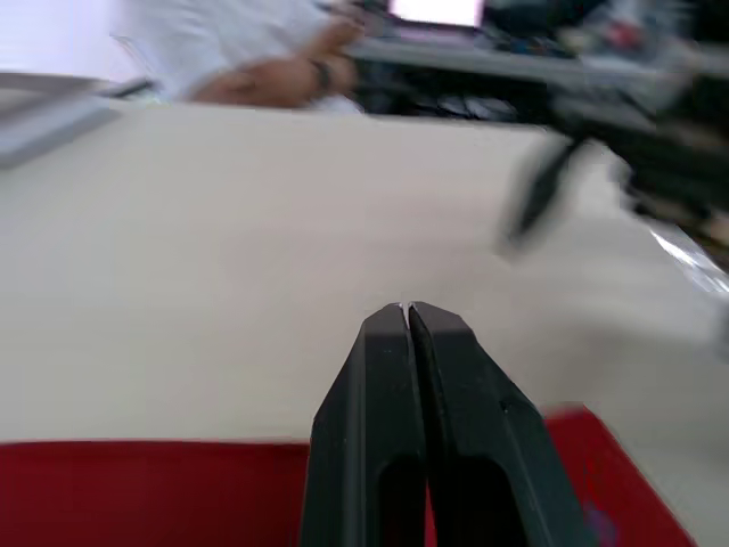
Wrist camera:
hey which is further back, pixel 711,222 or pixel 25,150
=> That would be pixel 25,150.
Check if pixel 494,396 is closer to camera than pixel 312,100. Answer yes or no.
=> yes
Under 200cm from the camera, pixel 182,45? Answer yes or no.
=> yes
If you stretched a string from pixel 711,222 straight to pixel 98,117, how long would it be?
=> Looks like 55.1cm.
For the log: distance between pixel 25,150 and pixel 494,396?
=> About 48.8cm apart.
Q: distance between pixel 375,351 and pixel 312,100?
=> roughly 84.8cm
